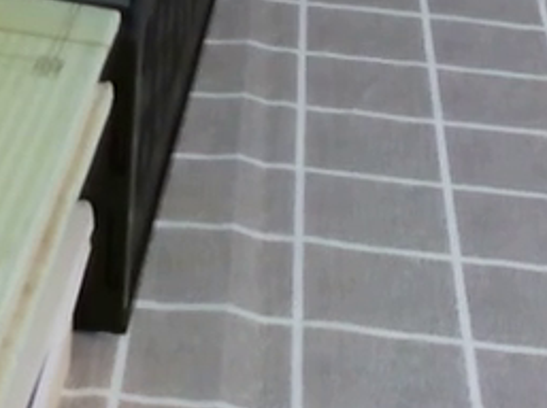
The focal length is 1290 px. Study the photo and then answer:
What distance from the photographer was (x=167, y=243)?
0.40 meters

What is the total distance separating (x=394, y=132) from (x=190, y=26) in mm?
84

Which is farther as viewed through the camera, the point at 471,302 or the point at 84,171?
the point at 471,302

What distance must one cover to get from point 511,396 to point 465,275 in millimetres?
52

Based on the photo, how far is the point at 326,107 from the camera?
18.59 inches

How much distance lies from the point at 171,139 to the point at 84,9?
0.452 ft

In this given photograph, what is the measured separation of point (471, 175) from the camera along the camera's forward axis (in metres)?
0.45

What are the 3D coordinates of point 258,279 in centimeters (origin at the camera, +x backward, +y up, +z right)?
(-38.8, -2.3, -0.4)

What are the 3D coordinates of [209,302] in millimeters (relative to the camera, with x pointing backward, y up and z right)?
(-376, -29, -18)

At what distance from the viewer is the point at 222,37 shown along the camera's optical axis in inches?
19.79

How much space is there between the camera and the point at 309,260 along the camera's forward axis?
400mm

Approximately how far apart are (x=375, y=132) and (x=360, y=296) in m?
0.09

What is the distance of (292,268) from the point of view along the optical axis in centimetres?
39.5

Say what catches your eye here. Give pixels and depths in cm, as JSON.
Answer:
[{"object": "table", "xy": [475, 349], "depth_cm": 37.8}]

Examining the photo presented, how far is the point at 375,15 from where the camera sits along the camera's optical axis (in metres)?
0.53

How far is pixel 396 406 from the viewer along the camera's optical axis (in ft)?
1.16

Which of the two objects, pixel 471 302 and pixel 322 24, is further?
pixel 322 24

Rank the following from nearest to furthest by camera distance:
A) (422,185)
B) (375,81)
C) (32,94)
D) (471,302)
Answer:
(32,94) → (471,302) → (422,185) → (375,81)
